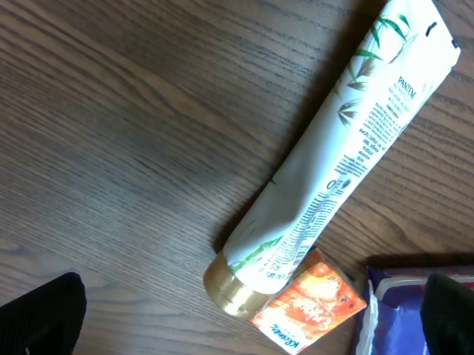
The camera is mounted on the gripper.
### If you covered the left half of this photo with your hand, would most of the small orange tissue packet at (319, 300) still be visible?
yes

### Would a gripper entering from the left border of the photo reach the small orange tissue packet at (319, 300) sooner than one entering from the right border?
no

